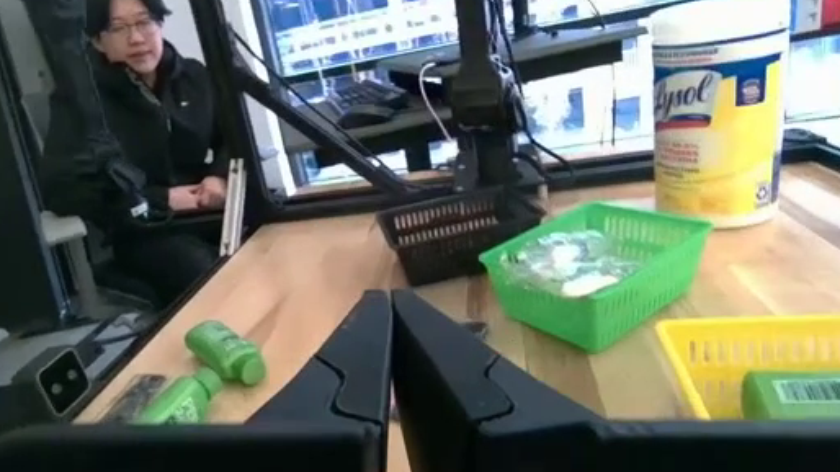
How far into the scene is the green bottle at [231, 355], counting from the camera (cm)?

43.5cm, roughly.

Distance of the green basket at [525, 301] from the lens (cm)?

Roughly 41.5cm from the viewpoint.

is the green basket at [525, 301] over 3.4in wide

Yes

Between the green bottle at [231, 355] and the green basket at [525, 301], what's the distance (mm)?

About 239mm.

